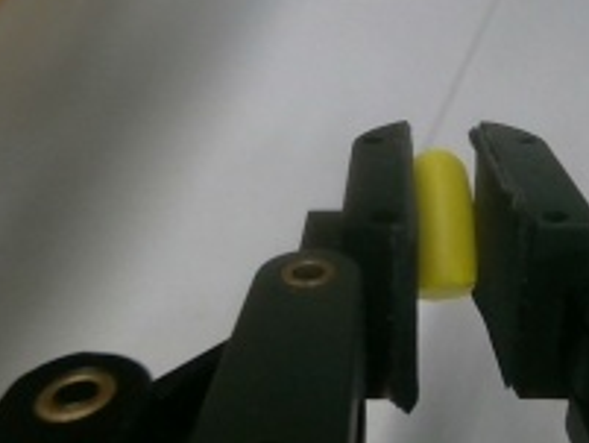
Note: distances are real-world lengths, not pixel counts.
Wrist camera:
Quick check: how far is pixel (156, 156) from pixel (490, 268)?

approx. 4.1 inches

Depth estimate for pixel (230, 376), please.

approx. 2.5 inches

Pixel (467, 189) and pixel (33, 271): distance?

approx. 4.2 inches

